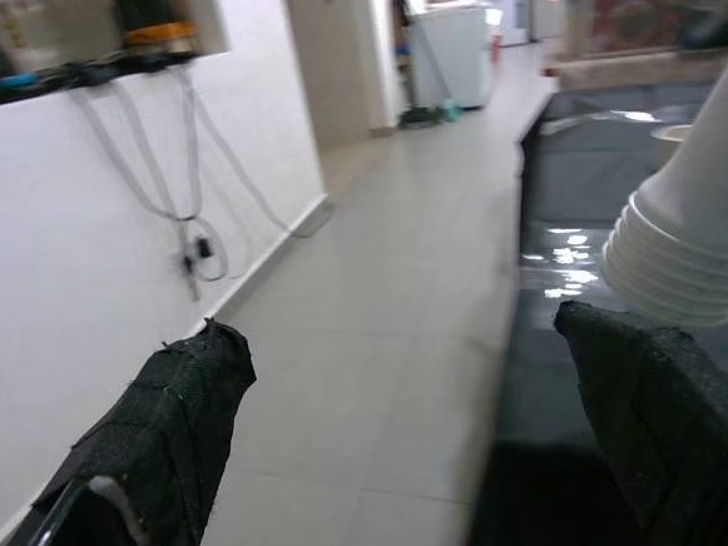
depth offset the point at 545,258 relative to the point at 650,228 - 5.4 inches.
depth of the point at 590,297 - 12.3 inches.
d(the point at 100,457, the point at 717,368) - 3.2 inches.
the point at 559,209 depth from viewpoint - 17.5 inches.
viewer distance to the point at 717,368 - 2.7 inches.
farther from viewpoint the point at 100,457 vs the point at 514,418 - The point at 514,418.
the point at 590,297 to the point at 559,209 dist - 6.0 inches.
